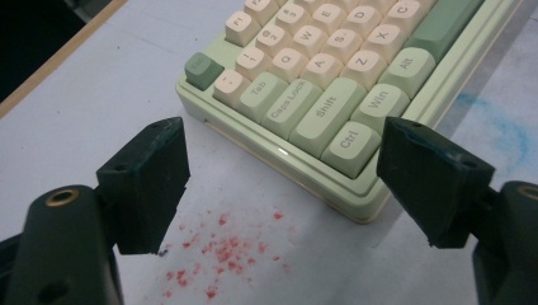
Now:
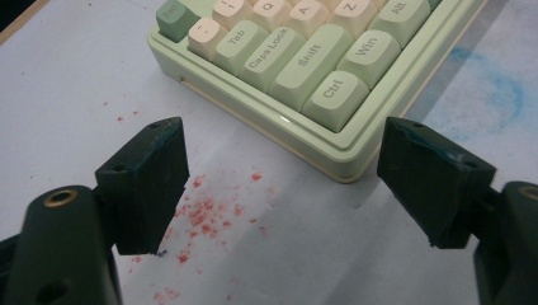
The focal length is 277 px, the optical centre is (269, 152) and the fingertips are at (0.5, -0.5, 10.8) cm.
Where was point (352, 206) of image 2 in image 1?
[369, 246]
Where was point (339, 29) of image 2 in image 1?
[352, 83]
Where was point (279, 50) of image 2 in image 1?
[298, 101]
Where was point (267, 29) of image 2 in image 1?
[286, 81]
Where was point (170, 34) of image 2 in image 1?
[197, 83]
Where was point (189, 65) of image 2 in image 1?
[213, 111]
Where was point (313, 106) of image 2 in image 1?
[331, 155]
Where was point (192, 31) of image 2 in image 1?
[217, 82]
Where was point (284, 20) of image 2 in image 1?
[302, 73]
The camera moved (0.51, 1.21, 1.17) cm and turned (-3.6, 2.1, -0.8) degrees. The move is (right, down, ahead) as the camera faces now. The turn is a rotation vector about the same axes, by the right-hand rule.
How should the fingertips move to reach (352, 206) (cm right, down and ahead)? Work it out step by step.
In image 1: (369, 246)
Lens distortion: small
With the camera's turn undone = (369, 246) rotated by (3.6, -2.1, 0.8) degrees = (355, 227)
Shift in y = 227 - 206 = 21 px
Pixels from centre = 227 - 152 = 75 px
Depth = (focal length * move down - pixels from centre * move ahead) / shift = (277 * 1.21 - 75 * 1.17) / 21 = (335.17 - 87.75) / 21 = 247.42 / 21 = 11.8 cm
Right of the camera = (x - centre x) * depth / focal length = (352 - 269) * 11.8 / 277 = 3.5 cm
Down from the camera = (y - centre y) * depth / focal length = (206 - 152) * 11.8 / 277 = 2.3 cm
Offset = (right, down, depth) - fingertips = (3.5, 2.3, 11.8) - (0.5, -0.5, 10.8) = (3.0, 2.8, 1.0) cm
Between the fingers? no
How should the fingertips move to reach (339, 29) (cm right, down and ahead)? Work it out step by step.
In image 1: (352, 83)
Lens distortion: small
With the camera's turn undone = (352, 83) rotated by (3.6, -2.1, 0.8) degrees = (343, 66)
Shift in y = 66 - 29 = 37 px
Pixels from centre = 66 - 152 = -86 px
Depth = (focal length * move down - pixels from centre * move ahead) / shift = (277 * 1.21 - (-86) * 1.17) / 37 = (335.17 - (-100.62)) / 37 = 435.79 / 37 = 11.8 cm
Right of the camera = (x - centre x) * depth / focal length = (339 - 269) * 11.8 / 277 = 3.0 cm
Down from the camera = (y - centre y) * depth / focal length = (29 - 152) * 11.8 / 277 = -5.2 cm
Offset = (right, down, depth) - fingertips = (3.0, -5.2, 11.8) - (0.5, -0.5, 10.8) = (2.5, -4.7, 1.0) cm
Between the fingers? no
